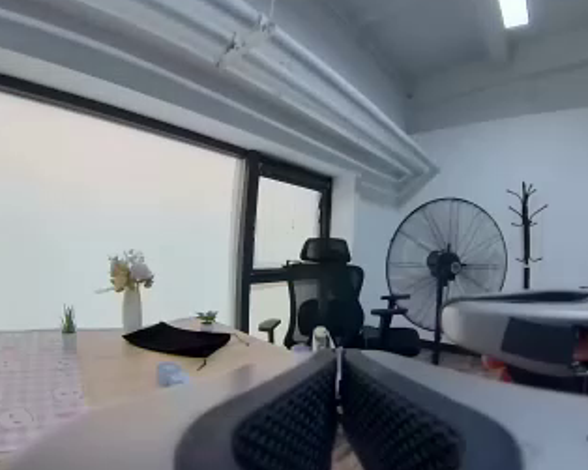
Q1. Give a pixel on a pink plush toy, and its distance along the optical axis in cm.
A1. Not in this picture.

